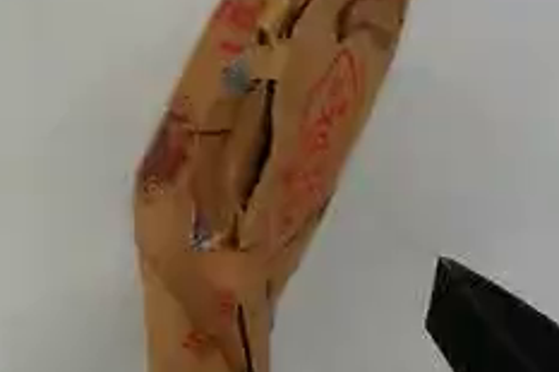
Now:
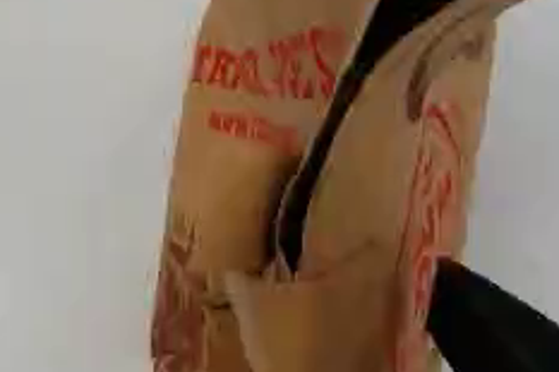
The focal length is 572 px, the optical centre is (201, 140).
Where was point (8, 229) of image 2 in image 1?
[55, 85]
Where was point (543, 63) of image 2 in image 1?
[423, 81]
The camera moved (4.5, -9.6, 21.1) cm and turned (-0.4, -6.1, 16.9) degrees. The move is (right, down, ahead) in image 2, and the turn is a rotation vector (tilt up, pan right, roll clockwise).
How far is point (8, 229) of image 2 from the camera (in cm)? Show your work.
Match in image 1: (55, 85)
Lens distortion: small
Corrected for the turn = (55, 85) rotated by (0.4, 6.1, -16.9) degrees = (108, 117)
Shift in y = 117 - 229 = -112 px
Pixels from centre = 117 - 140 = -23 px
Depth = (focal length * move down - pixels from centre * move ahead) / shift = (572 * (-9.6) - (-23) * 21.1) / (-112) = (-5491.2 - (-485.3)) / (-112) = -5005.9 / (-112) = 44.7 cm
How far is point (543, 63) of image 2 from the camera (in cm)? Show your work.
Match in image 1: (423, 81)
Lens distortion: small
Corrected for the turn = (423, 81) rotated by (0.4, 6.1, -16.9) degrees = (467, 0)
Shift in x = 467 - 543 = -76 px
Pixels from centre = 467 - 201 = 266 px
Depth = (focal length * move right - pixels from centre * move ahead) / shift = (572 * 4.5 - 266 * 21.1) / (-76) = (2574 - 5612.6) / (-76) = -3038.6 / (-76) = 40.0 cm
